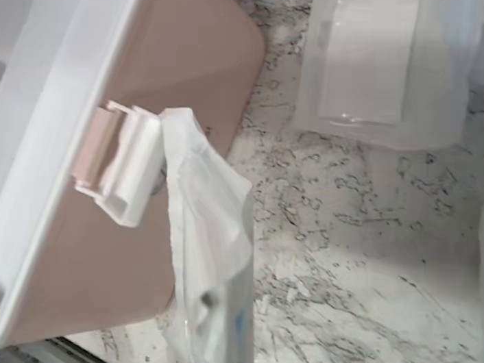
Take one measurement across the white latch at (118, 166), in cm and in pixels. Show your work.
Real span ≈ 4.6 cm
Edge pixels: (101, 208), (142, 109)
Span in pixels = √((142 - 101)² + (208 - 109)²) = 107 px
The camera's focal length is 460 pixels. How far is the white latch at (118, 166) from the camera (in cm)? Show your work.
Distance = focal length × real span / span in pixels = 460 × 4.6 / 107 = 19.8 cm
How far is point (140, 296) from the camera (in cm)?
28.3
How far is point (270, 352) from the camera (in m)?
0.278
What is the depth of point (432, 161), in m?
0.255
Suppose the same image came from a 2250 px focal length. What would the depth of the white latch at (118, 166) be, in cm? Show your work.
Distance = focal length × real span / span in pixels = 2250 × 4.6 / 107 = 96.7 cm
